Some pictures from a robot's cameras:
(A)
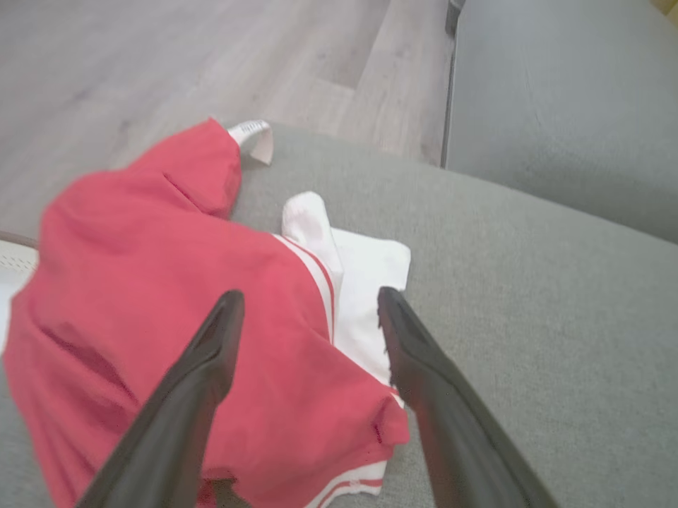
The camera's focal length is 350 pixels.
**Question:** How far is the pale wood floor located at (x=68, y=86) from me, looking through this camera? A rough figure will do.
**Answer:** I'd estimate 861 mm.

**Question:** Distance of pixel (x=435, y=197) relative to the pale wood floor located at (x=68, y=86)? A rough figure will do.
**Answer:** About 1056 mm apart.

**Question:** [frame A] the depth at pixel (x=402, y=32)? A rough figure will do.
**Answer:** 1439 mm or so.

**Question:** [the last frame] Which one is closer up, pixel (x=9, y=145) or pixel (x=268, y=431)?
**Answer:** Closer: pixel (x=268, y=431)

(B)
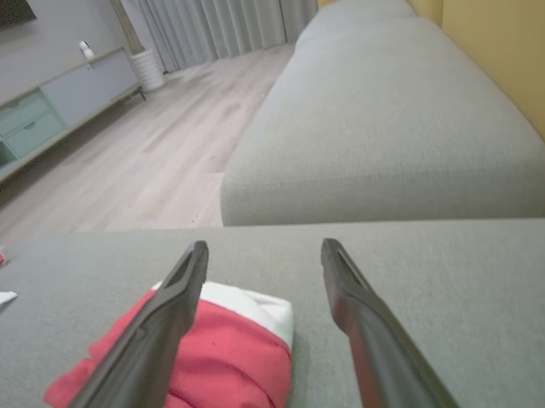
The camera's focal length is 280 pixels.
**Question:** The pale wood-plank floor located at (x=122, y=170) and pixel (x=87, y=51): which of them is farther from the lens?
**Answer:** Pixel (x=87, y=51) is the more distant one.

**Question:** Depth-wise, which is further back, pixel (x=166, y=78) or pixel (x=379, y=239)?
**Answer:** It would be pixel (x=166, y=78).

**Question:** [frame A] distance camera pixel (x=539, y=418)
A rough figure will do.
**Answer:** Looks like 210 mm.

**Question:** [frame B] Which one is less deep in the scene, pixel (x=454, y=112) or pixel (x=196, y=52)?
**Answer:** Pixel (x=454, y=112) is the nearer one.

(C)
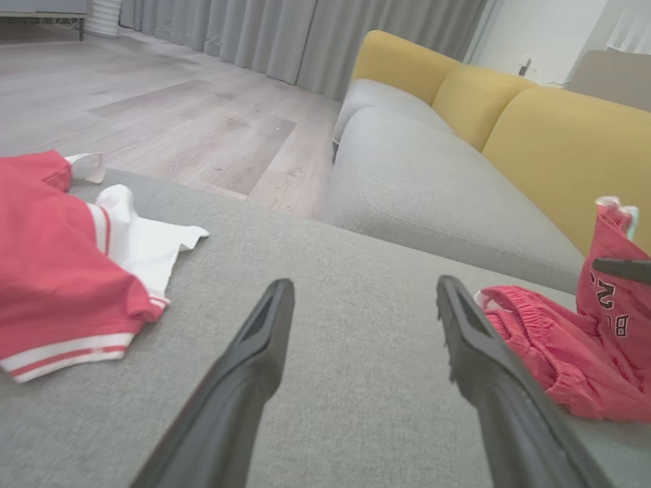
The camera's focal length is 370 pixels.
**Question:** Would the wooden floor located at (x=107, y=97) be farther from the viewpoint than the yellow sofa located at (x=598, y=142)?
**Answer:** yes

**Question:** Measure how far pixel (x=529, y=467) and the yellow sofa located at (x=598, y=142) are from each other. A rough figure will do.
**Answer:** Close to 1149 mm.

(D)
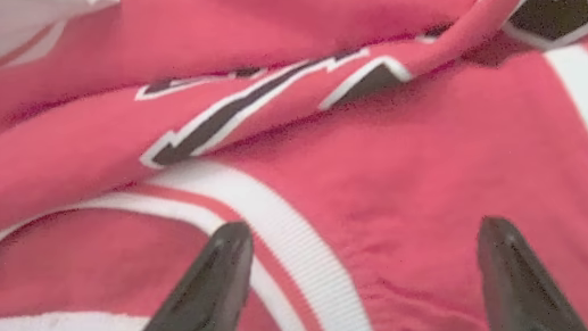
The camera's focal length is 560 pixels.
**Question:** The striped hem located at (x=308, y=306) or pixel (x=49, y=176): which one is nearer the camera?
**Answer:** the striped hem located at (x=308, y=306)

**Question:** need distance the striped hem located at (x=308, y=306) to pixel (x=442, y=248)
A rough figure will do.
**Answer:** Estimated: 31 mm.

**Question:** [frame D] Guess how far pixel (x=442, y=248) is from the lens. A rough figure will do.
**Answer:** 116 mm from the camera.

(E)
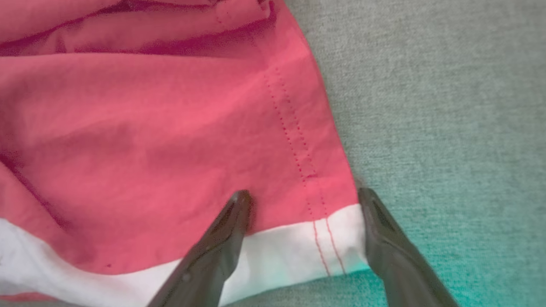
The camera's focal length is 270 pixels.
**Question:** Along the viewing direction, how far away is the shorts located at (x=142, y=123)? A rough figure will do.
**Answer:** Close to 121 mm.

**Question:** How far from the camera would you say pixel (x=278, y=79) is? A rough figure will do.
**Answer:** Depth: 109 mm.

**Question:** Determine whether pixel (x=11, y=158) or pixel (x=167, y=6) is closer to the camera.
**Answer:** Pixel (x=167, y=6), I think.

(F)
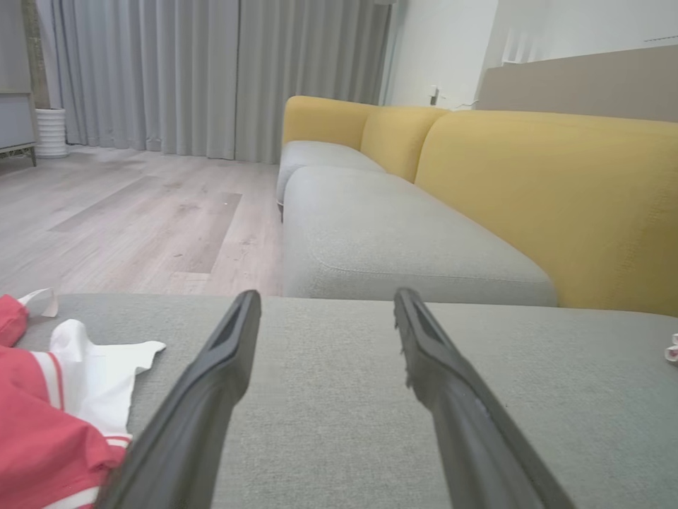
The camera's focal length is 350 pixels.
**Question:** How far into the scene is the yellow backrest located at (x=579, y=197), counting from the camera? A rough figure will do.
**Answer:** About 781 mm.

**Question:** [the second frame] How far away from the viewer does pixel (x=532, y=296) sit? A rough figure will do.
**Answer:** Roughly 214 mm from the viewpoint.

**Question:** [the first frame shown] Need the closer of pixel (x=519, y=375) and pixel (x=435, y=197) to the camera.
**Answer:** Pixel (x=519, y=375) sits closer.

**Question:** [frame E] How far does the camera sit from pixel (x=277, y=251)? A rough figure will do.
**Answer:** Approximately 96 mm.

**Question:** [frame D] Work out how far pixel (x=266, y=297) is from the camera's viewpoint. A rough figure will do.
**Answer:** Somewhere near 116 mm.

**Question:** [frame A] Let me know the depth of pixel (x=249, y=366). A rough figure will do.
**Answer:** Around 141 mm.

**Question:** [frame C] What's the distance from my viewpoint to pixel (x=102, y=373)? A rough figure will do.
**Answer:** Pixel (x=102, y=373) sits about 216 mm away.

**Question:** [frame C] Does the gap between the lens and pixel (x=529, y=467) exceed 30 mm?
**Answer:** yes

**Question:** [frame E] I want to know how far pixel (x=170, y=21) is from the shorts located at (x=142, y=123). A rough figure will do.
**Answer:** ~46 mm

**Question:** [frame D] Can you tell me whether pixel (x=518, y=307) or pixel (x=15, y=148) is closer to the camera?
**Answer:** It looks like pixel (x=518, y=307) is nearer.

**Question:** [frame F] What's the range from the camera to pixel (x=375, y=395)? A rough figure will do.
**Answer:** Around 295 mm.

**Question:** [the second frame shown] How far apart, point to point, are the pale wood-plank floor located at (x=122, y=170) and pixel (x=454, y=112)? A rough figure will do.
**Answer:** approx 1631 mm

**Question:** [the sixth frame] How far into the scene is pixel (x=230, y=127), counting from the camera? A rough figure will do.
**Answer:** Approximately 3543 mm.

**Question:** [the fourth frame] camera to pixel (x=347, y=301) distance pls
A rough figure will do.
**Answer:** Close to 115 mm.

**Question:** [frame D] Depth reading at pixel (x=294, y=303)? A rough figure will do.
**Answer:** Its depth is about 115 mm.

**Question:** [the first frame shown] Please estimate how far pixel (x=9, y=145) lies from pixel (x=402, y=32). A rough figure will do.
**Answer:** Around 1402 mm.

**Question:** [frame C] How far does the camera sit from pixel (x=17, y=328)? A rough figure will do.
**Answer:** 202 mm.

